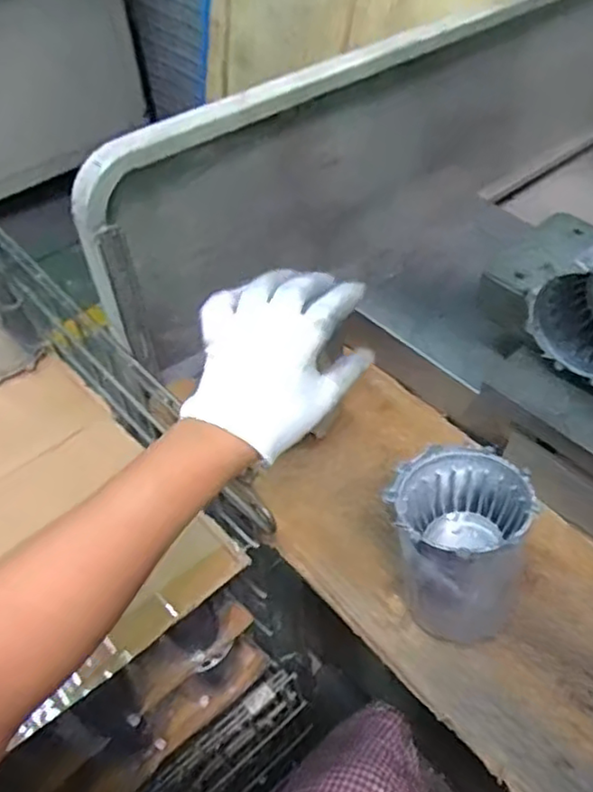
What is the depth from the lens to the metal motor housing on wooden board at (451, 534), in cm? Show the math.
Edges: (460, 446), (460, 644)
Actual span across the line of sight ≈ 14.6 cm
Span in the image = 644 - 446 = 198 px
Focal length ≈ 640 px
Distance = focal length · actual span / span in the image = 640 · 14.6 / 198 = 47.2 cm
